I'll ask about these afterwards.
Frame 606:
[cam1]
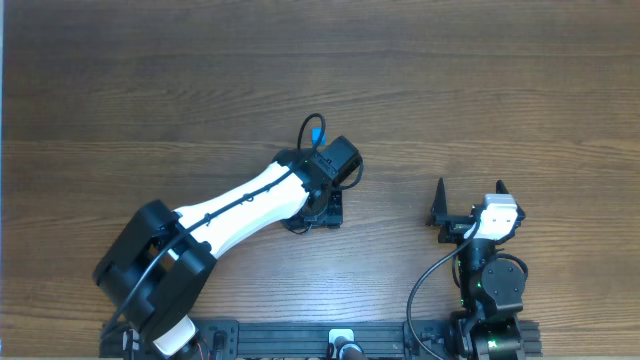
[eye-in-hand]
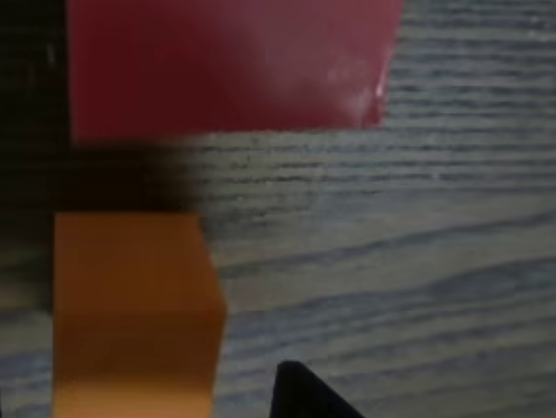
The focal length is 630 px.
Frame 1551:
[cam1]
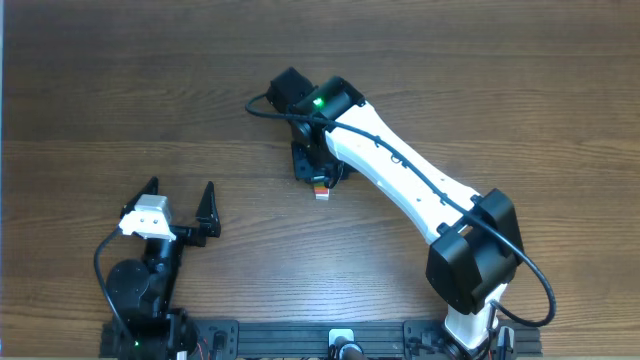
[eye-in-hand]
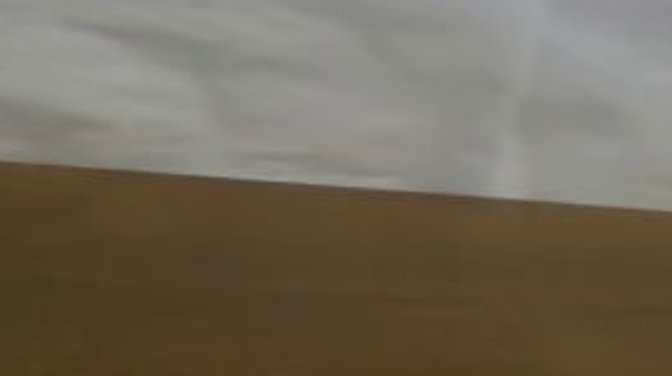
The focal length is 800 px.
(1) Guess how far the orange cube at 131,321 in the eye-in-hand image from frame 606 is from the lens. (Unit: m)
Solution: 0.088 m.
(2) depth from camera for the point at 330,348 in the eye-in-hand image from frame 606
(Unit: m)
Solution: 0.143 m.
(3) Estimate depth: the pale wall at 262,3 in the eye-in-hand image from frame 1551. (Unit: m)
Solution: 0.598 m.
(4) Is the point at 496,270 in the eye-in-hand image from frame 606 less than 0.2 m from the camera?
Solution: Yes.
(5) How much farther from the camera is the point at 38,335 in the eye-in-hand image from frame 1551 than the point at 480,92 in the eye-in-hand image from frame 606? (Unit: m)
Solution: 0.290 m.
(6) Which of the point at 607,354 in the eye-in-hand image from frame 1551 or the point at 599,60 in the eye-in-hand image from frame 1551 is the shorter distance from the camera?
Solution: The point at 607,354 in the eye-in-hand image from frame 1551.
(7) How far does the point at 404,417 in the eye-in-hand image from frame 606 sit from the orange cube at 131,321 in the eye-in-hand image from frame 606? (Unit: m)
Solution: 0.094 m.
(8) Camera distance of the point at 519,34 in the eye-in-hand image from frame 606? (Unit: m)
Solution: 0.117 m.
